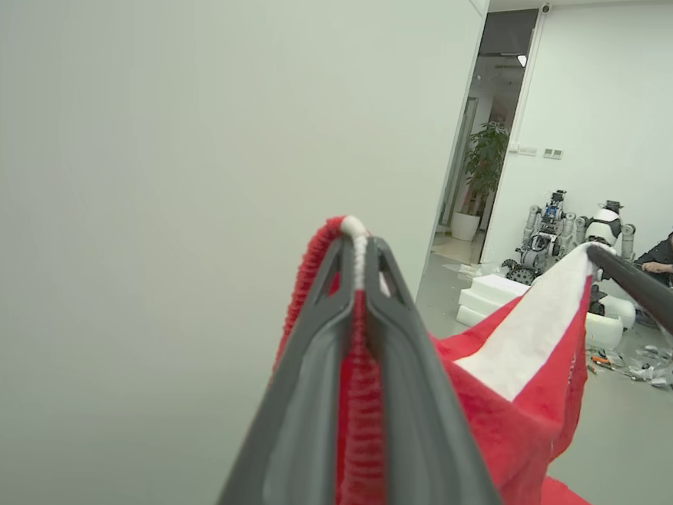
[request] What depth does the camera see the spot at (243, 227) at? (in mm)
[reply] 557 millimetres
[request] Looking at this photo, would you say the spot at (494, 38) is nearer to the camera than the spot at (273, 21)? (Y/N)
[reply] N
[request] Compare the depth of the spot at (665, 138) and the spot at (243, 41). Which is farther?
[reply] The spot at (665, 138)
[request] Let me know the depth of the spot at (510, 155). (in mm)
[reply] 3553 millimetres
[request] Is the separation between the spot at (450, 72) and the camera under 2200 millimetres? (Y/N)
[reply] Y
